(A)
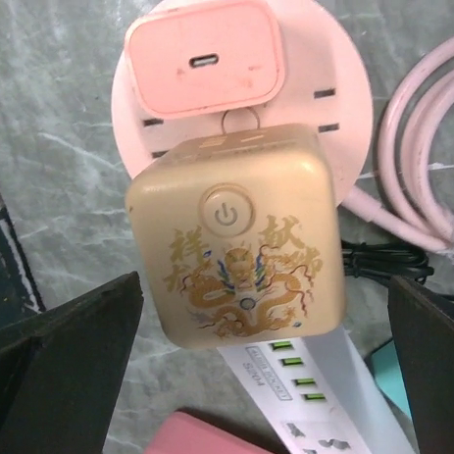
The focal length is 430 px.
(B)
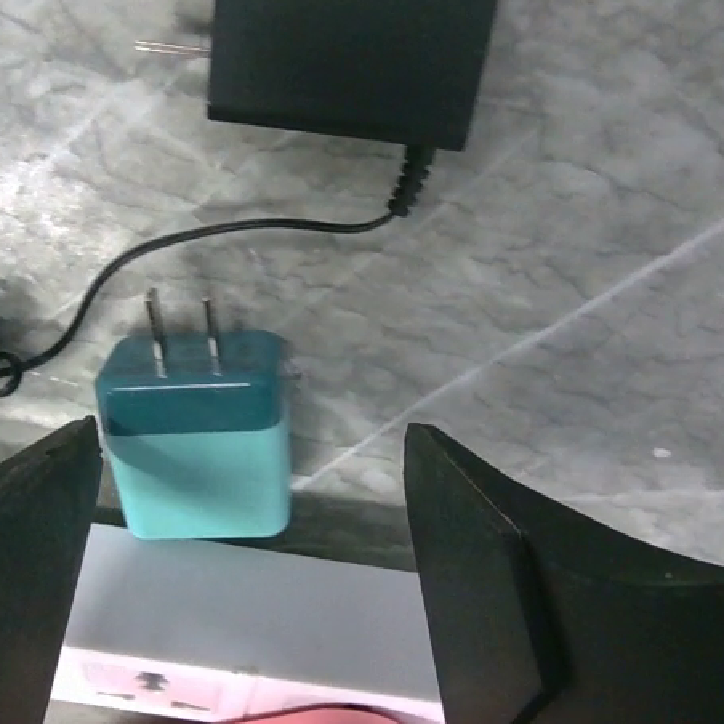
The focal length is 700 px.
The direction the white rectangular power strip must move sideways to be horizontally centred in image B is right.
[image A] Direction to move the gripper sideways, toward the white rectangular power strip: right.
